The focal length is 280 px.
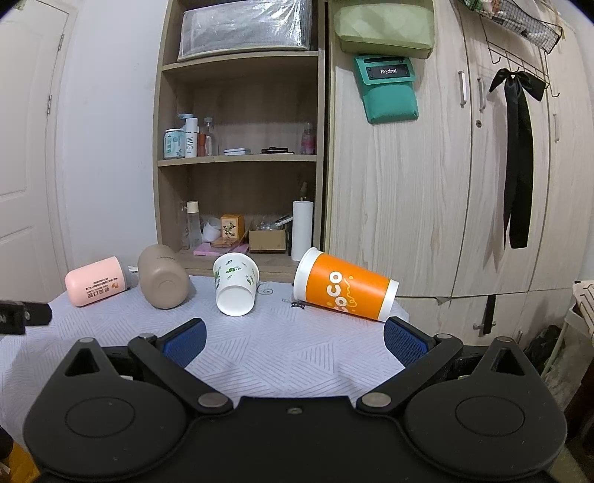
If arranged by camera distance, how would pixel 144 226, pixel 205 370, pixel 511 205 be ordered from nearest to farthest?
pixel 205 370, pixel 511 205, pixel 144 226

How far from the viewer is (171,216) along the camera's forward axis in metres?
0.810

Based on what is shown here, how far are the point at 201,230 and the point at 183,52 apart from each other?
1.944 feet

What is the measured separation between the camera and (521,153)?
18.40 inches

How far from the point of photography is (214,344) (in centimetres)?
30.2

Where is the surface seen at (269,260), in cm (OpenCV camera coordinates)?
(-8.1, 0.9, 82.5)

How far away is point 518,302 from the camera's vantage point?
2.394ft

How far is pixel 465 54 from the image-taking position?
0.488m

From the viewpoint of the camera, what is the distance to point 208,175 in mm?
957

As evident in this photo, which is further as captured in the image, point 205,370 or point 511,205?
point 511,205

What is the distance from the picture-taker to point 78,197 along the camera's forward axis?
1.068 metres

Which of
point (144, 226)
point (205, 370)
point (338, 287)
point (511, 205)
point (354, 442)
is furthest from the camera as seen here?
point (144, 226)

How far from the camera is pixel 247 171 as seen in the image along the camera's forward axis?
95.1 centimetres

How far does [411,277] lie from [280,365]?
54.1cm

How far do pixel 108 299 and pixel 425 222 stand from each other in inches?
28.05

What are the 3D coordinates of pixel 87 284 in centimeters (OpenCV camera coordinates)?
(-32.1, 4.1, 33.3)

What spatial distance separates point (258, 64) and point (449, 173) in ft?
1.986

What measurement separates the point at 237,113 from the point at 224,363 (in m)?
0.891

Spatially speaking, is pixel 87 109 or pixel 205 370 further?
pixel 87 109

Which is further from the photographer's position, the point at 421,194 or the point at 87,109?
the point at 87,109

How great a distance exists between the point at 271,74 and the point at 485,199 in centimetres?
74.8

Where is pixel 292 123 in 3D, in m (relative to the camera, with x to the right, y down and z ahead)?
(-0.015, -0.469, 0.893)

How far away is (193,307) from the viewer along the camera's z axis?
37.7 centimetres
